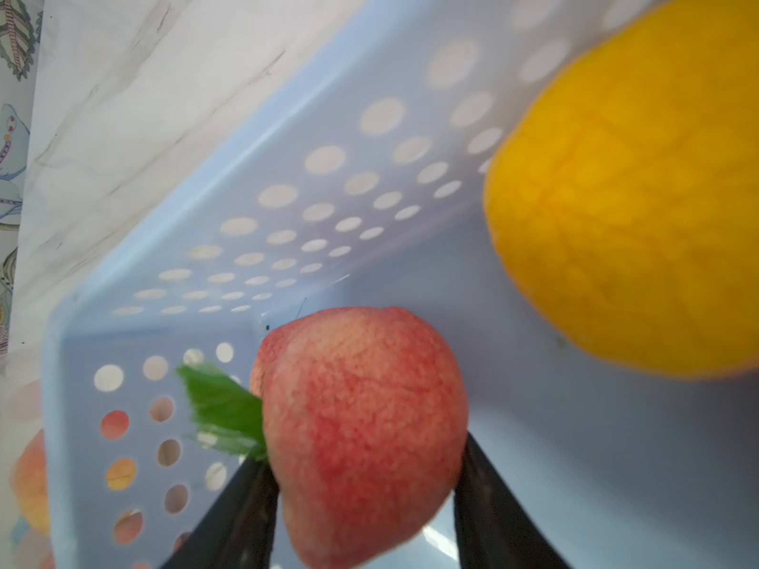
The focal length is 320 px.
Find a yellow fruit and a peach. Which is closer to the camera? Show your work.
Yellow fruit: pixel (655, 202), depth ≈ 4.3 cm
Peach: pixel (355, 380), depth ≈ 6.9 cm
Compare the depths: 4.3 < 6.9
Closer: yellow fruit
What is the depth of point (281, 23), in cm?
16.7
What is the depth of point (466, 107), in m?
0.065
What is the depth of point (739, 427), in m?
0.076
